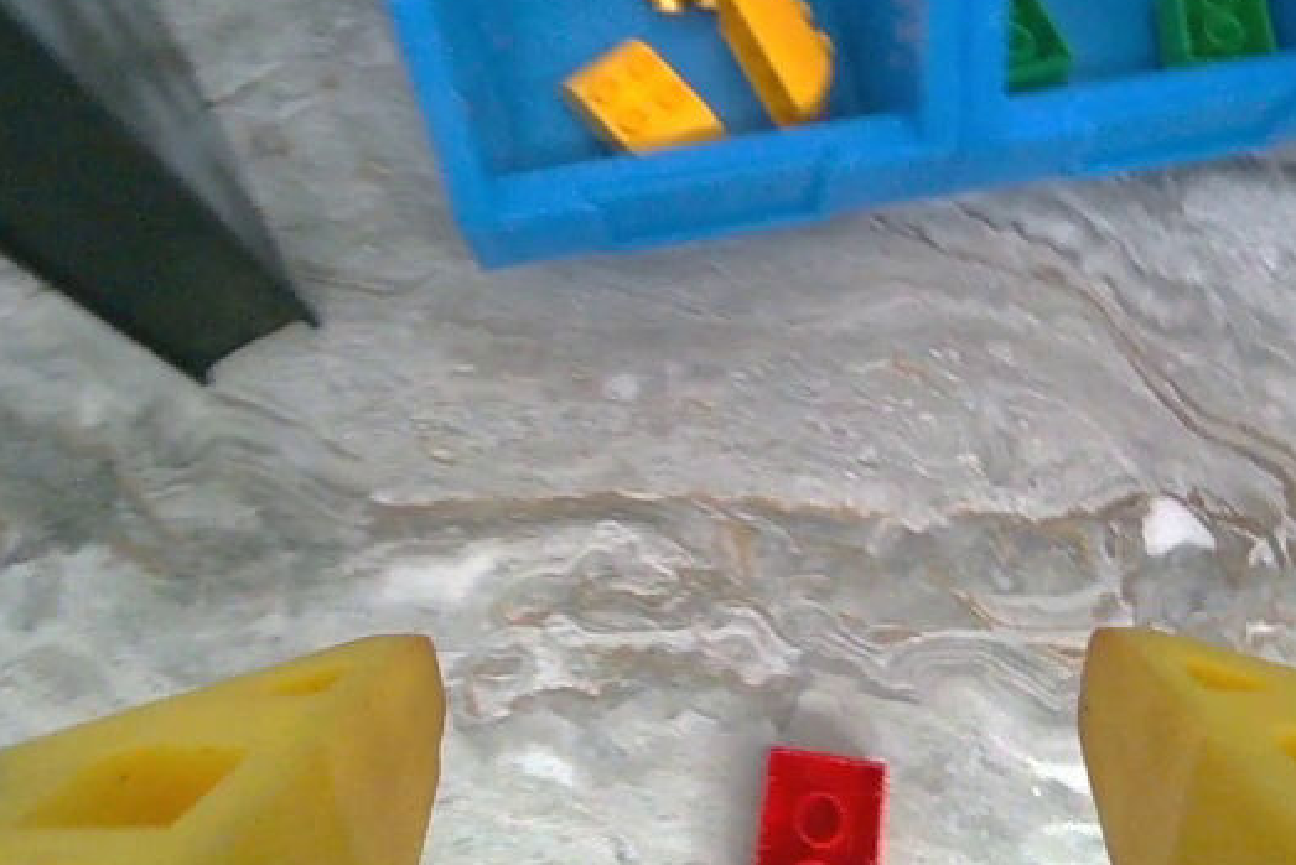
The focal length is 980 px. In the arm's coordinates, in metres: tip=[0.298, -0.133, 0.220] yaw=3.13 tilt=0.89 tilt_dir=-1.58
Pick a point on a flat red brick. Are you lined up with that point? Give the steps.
Flat red brick: at (818, 831)
Spot straight below the gripper: (753, 752)
Offset right in the image ≈ 0.017 m
Offset up in the image ≈ -0.020 m
Image right, in the arm's axes = (cos(yaw), sin(yaw)) = (cos(3.13), sin(3.13)) = (-1.000, 0.012)
Image up, in the arm's axes = (-sin(yaw), cos(yaw)) = (-0.012, -1.000)
Move = offset right × image right + offset up × image up = 0.017 × (-1.000, 0.012) + (-0.020) × (-0.012, -1.000) = (-0.017, 0.020) m
Target = tip + move = (0.298, -0.133) + (-0.017, 0.020) = (0.281, -0.113) m
Length of the move = √((-0.017)² + 0.020²) = 0.026 m
Lined up (within 0.02 m)? 0.026 ≥ 0.02, so no
